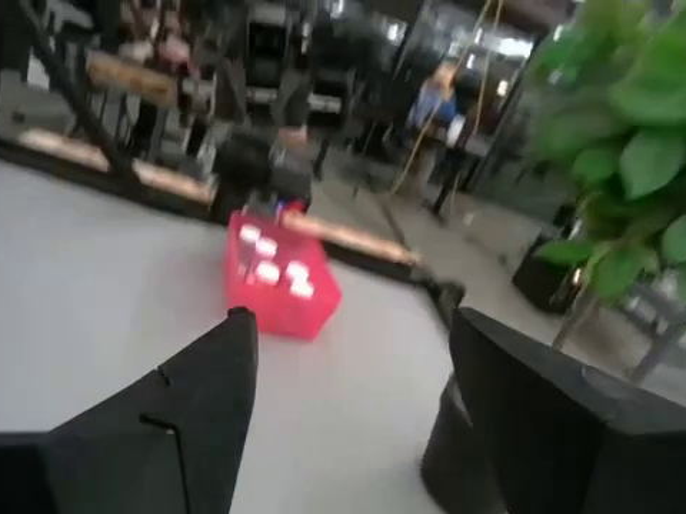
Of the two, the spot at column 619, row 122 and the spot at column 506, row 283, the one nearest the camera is the spot at column 619, row 122.
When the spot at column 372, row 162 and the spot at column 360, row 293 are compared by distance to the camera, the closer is the spot at column 360, row 293.
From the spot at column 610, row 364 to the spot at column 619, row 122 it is 3.19 m.
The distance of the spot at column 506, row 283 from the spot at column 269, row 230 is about 3.22 m.
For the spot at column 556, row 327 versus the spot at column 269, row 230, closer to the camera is the spot at column 269, row 230.
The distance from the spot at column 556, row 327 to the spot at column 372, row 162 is 2.12 m.
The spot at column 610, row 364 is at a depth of 2.95 m.
